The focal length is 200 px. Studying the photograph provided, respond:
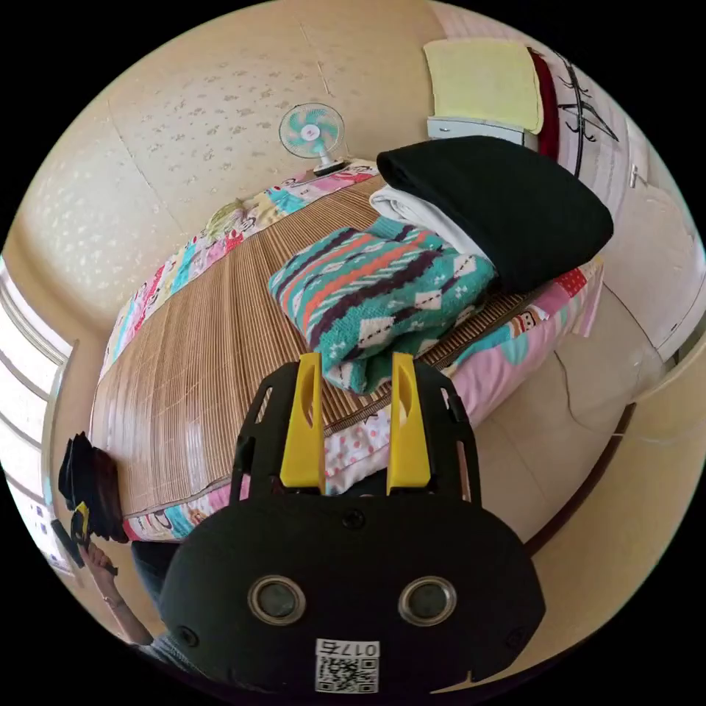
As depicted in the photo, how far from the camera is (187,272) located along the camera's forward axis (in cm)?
75.7

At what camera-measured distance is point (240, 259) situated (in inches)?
23.46

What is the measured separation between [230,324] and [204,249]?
2.801ft

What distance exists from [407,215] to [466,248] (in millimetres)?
159

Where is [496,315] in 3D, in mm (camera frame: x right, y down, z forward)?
(220, -71, 269)

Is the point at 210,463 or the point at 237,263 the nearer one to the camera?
the point at 210,463

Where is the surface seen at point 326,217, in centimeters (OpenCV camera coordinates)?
(-9.2, -47.0, 57.2)

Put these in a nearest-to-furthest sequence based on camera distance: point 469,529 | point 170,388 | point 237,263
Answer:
point 469,529 → point 170,388 → point 237,263

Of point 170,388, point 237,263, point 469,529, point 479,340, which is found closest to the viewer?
point 469,529

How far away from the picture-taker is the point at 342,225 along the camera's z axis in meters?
0.515

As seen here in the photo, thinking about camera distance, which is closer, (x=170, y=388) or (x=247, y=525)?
(x=247, y=525)

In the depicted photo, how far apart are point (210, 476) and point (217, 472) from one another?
18mm

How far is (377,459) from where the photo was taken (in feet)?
0.830

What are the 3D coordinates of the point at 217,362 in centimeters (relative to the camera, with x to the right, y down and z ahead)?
(-29.7, 0.2, 38.8)

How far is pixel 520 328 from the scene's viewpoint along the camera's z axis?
0.831ft

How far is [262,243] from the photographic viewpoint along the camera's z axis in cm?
60.7

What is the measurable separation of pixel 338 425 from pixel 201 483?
0.903 feet

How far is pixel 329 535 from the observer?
0.041 m

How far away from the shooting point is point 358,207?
21.74 inches

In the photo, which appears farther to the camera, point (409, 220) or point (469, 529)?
point (409, 220)

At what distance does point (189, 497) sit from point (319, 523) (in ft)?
1.306

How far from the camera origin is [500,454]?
700 mm

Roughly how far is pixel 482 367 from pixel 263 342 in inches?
14.93
